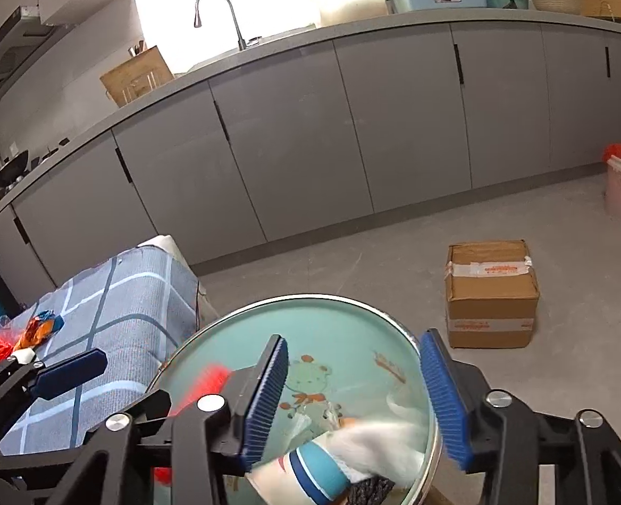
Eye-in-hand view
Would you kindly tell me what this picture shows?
The picture shows a kitchen with a long row of grey cabinets, a brown box on the floor, a blue checked cloth, and black gripper fingers with blue pads above a round green surface decorated with a cartoon animal.
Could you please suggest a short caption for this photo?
A robot gripper reaches over a round green surface in a kitchen.
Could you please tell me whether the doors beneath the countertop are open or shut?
They are shut.
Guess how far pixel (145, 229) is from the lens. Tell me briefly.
The depth of pixel (145, 229) is 48.8 inches.
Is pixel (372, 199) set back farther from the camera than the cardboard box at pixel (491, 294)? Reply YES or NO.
YES
